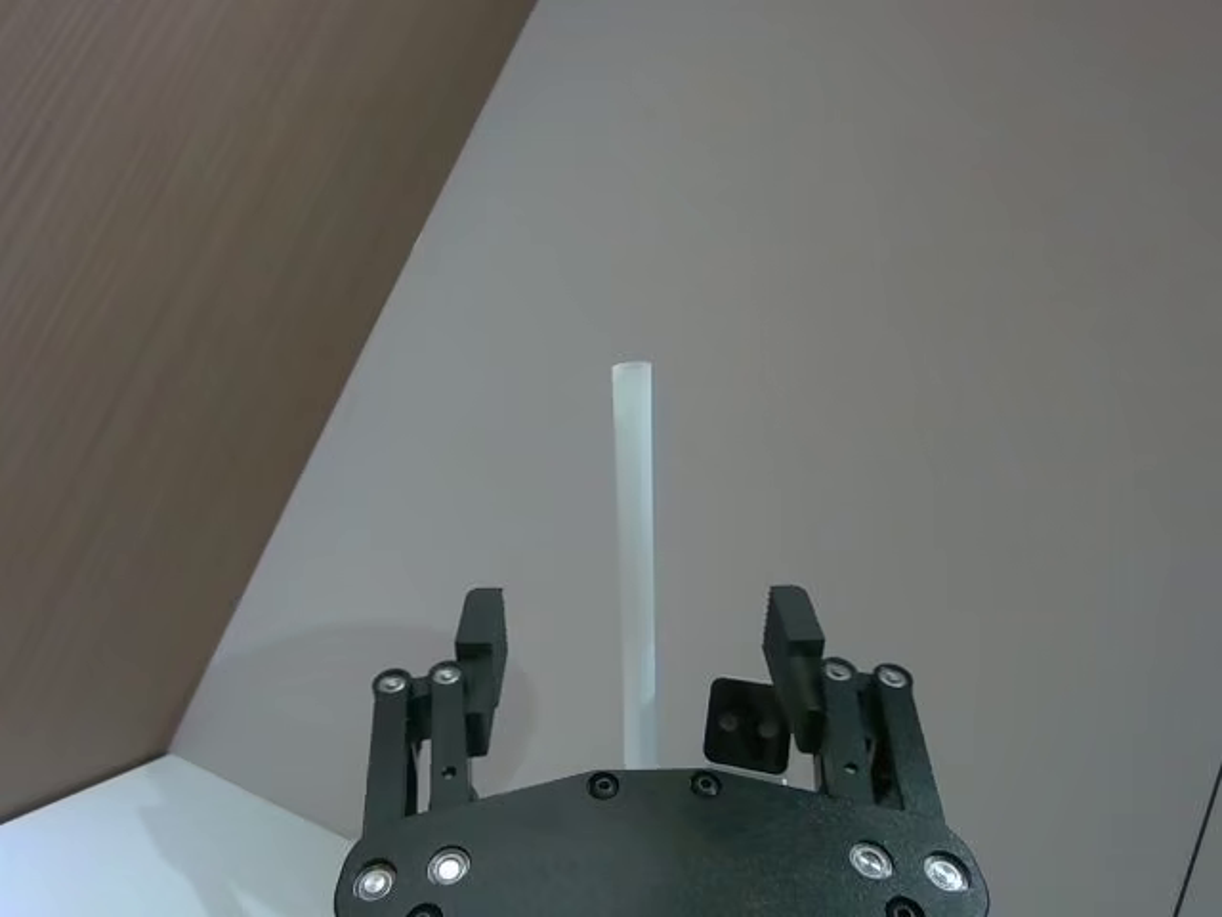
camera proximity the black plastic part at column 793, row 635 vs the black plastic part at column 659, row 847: the black plastic part at column 659, row 847
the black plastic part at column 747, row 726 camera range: 36 cm
